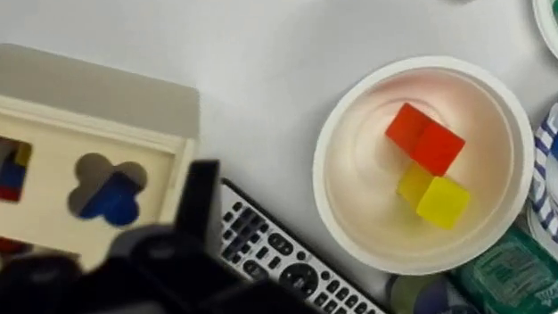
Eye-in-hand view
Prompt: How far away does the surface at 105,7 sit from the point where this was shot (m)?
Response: around 0.447 meters

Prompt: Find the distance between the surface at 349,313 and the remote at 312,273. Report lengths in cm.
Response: around 4.6 centimeters

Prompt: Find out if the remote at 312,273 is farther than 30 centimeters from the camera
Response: yep

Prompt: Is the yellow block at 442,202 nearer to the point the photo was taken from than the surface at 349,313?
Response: yep

